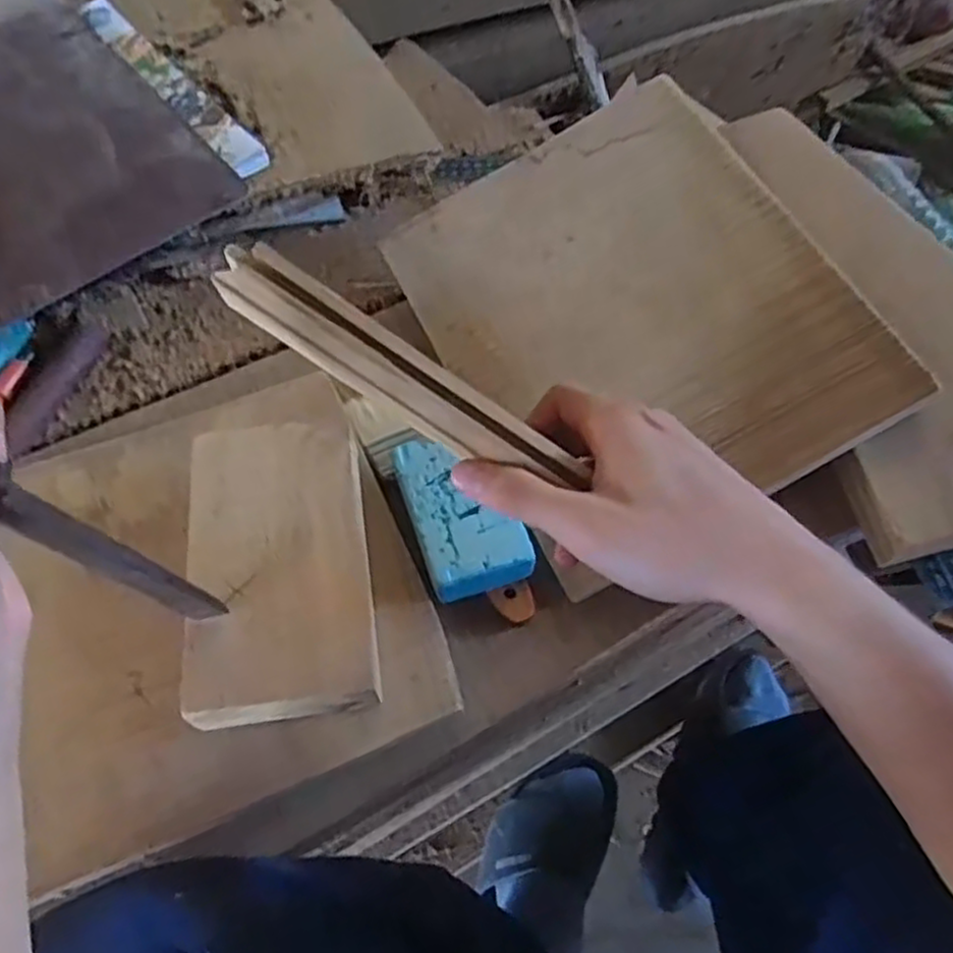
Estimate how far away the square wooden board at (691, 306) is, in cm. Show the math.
Opposite edges: (518, 158), (788, 486)
Physical size ≈ 27.4 cm
Apparent size = √((788 - 518)² + (486 - 158)²) = 425 px
Focal length ≈ 750 px
Depth = focal length · physical size / apparent size = 750 · 27.4 / 425 = 48.4 cm
